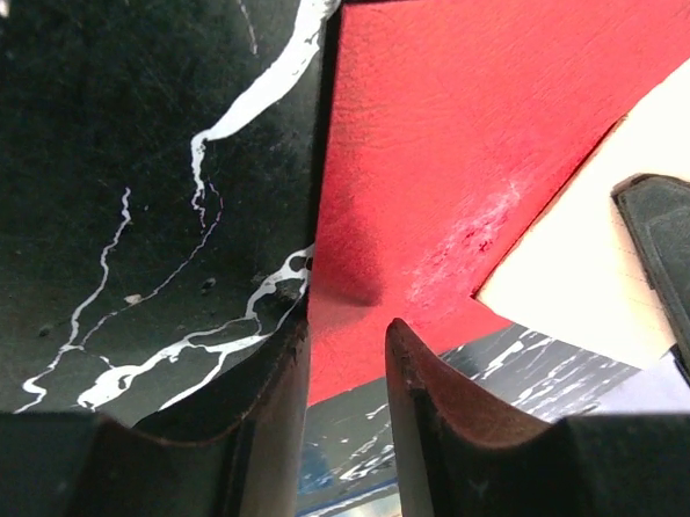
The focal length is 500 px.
pixel (368,260) further than 13 inches from cam no
Quick check: how far is pixel (58,401) from pixel (113,59)? Roughly is fine. 4 inches
Depth reading at pixel (113,59)? Roughly is fine. 3 inches
Answer this for the image: pixel (297,330) closer to the camera than pixel (554,48)? no
If I'm looking through this camera, how far away is pixel (282,333)? Roughly is fine. 5 inches
Taking 2 inches as the threshold, is pixel (339,270) beyond it from the camera? yes
distance camera pixel (58,401)
Roughly is fine. 5 inches
Distance, pixel (339,270) to pixel (282,333)? Roughly is fine. 1 inch
